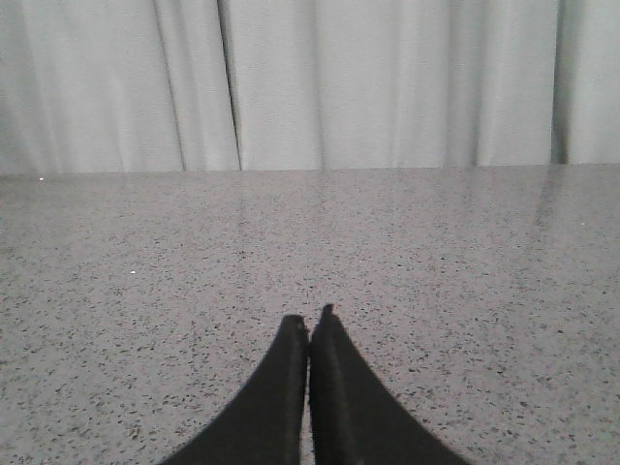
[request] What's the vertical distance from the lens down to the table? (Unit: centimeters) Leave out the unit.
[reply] 16.8
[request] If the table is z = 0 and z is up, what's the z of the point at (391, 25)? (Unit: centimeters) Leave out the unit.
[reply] 17.0
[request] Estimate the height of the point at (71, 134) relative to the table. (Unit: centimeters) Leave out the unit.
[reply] 4.9
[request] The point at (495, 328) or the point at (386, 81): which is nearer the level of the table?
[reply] point at (495, 328)
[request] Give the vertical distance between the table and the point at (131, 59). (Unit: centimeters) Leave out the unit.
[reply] 13.8
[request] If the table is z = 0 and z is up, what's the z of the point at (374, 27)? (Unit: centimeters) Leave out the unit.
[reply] 16.8
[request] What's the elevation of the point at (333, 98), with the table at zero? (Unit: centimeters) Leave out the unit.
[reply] 8.6
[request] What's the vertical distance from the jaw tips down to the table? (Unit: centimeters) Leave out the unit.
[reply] 9.6
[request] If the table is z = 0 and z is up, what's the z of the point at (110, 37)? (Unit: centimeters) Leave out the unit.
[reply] 16.2
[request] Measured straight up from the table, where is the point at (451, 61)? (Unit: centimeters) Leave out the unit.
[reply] 12.8
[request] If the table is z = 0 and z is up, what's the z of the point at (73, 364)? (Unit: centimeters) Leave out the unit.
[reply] 0.0
